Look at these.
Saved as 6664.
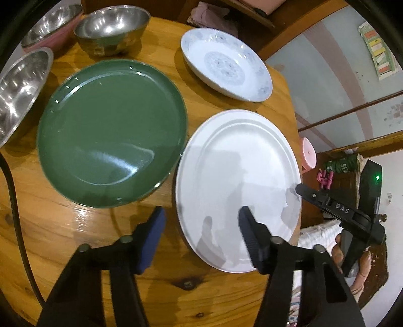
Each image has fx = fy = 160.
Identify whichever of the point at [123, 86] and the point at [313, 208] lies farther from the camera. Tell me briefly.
That would be the point at [313, 208].
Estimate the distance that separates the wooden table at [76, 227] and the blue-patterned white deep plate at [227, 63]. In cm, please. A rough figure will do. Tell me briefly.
Straight line: 32 cm.
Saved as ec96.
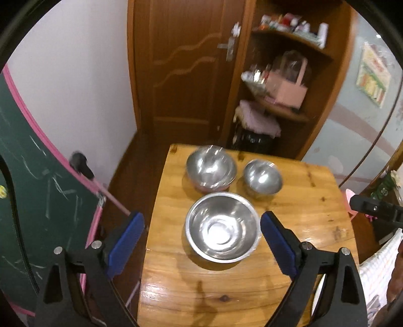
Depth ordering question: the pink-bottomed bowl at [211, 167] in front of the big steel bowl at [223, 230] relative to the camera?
No.
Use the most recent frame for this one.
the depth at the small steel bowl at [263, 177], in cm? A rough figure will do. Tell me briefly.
The small steel bowl at [263, 177] sits about 40 cm away.
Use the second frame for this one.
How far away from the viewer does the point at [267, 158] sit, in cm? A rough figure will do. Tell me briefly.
Around 50 cm.
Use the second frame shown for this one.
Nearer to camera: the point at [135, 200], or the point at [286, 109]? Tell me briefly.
The point at [286, 109] is nearer the lens.
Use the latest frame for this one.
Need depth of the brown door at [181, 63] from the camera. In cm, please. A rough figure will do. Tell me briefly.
99 cm from the camera.
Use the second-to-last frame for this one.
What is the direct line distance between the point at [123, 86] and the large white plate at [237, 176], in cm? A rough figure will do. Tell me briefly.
The distance is about 17 cm.
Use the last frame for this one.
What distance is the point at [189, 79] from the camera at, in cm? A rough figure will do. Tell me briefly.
Depth: 110 cm.
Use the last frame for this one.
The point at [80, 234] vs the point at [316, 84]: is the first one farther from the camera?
No.
